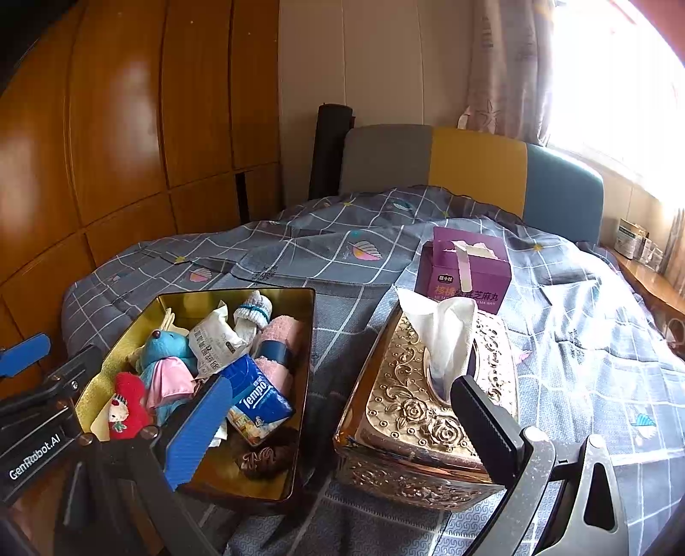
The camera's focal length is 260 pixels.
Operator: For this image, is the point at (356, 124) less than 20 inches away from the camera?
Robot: no
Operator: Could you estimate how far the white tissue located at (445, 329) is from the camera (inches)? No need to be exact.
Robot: The white tissue located at (445, 329) has a depth from the camera of 6 inches.
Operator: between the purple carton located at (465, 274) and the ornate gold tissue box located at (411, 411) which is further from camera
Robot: Seen from the camera, of the purple carton located at (465, 274) and the ornate gold tissue box located at (411, 411) the further one is the purple carton.
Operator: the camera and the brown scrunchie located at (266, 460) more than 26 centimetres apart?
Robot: no
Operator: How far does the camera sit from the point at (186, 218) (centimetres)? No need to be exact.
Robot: The point at (186, 218) is at a depth of 94 centimetres.
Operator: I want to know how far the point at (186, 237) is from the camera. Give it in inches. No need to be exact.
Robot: From the lens, the point at (186, 237) is about 30 inches away.
